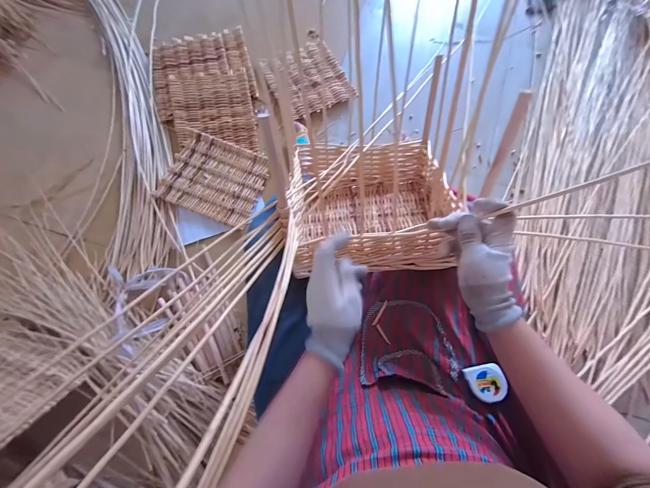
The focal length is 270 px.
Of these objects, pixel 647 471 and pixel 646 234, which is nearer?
pixel 647 471

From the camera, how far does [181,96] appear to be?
91.2 cm

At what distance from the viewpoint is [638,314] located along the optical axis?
816mm

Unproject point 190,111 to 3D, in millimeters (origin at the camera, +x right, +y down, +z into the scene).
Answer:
(-449, -442, 913)

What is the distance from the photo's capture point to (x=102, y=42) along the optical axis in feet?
3.296

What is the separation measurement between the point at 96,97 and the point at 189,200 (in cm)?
56.6

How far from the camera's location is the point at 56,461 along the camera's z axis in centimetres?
62.6

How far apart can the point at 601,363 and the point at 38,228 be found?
5.597 feet

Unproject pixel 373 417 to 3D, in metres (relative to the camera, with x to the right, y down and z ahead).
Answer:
(0.064, 0.231, 0.366)

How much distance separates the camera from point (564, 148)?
2.994ft

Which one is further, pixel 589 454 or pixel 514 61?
pixel 514 61

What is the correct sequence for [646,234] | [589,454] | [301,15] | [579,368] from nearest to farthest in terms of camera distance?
[589,454] → [579,368] → [646,234] → [301,15]

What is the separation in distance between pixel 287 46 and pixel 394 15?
46.1 cm

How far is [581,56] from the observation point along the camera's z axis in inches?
39.54

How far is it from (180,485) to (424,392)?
0.355 m

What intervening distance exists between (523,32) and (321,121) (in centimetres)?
84.8

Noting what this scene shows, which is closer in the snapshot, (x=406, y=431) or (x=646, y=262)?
(x=406, y=431)

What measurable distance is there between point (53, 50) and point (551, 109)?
1773 millimetres

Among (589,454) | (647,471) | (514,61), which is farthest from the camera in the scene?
(514,61)

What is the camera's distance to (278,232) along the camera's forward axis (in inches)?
16.13

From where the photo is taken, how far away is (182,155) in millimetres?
886

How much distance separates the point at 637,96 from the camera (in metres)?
0.955

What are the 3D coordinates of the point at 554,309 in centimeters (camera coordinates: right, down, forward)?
(68.0, 19.6, 81.3)
